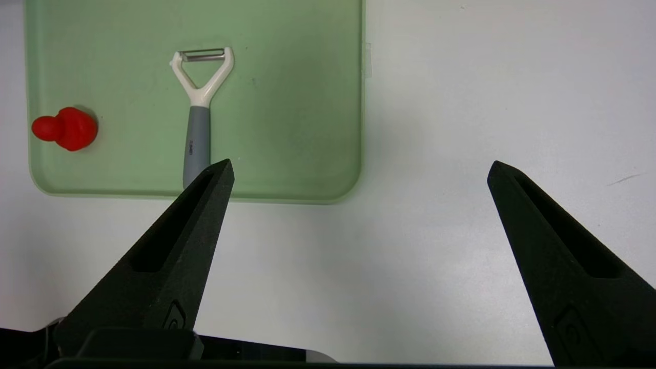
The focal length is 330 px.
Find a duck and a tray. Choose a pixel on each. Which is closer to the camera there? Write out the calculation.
Duck: pixel (65, 129), depth ≈ 34.1 cm
Tray: pixel (297, 103), depth ≈ 30.7 cm
Compare the depths: 30.7 < 34.1
Closer: tray
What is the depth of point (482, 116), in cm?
27.1
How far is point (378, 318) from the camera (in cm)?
29.8
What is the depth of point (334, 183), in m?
0.30
